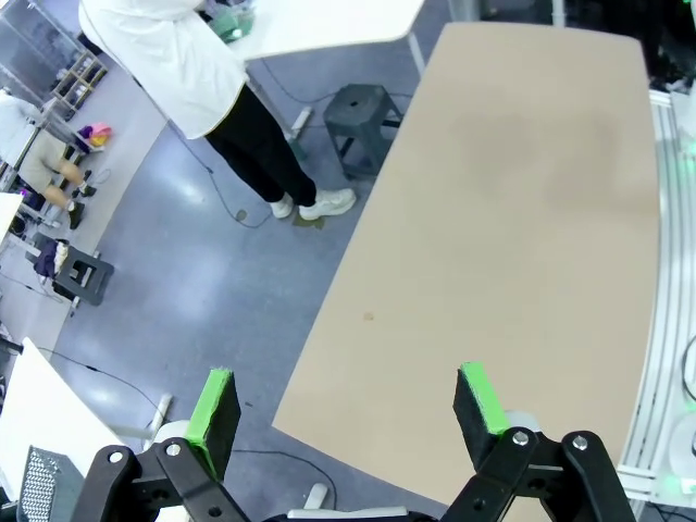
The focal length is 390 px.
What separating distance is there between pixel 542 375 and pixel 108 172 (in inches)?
161.66

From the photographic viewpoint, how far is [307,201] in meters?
1.908

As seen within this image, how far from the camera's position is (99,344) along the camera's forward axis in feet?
7.739

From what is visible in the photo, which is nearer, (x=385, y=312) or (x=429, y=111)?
(x=385, y=312)

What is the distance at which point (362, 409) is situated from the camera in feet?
2.140

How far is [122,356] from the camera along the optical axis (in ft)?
7.274

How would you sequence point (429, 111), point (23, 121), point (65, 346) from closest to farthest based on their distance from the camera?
1. point (429, 111)
2. point (65, 346)
3. point (23, 121)

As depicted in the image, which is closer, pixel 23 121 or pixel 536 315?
pixel 536 315

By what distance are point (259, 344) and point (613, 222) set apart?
1.614 meters

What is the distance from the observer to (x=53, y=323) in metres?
2.739

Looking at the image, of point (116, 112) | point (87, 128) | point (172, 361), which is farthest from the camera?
point (116, 112)

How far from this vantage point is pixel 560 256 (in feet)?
2.065

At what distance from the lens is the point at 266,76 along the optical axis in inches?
114.50

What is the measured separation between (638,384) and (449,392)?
322mm

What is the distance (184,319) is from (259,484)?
1036 millimetres

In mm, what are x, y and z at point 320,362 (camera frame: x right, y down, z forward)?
(-49, 175, 719)

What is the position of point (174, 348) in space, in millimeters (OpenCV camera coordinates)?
(-977, 454, 2064)

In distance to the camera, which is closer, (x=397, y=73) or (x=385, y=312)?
(x=385, y=312)

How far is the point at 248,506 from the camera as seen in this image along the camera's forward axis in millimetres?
1519

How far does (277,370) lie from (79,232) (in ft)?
9.013

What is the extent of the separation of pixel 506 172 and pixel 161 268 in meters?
2.272

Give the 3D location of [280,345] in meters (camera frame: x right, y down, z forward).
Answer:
(-0.314, 0.361, 1.815)

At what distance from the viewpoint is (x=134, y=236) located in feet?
8.838
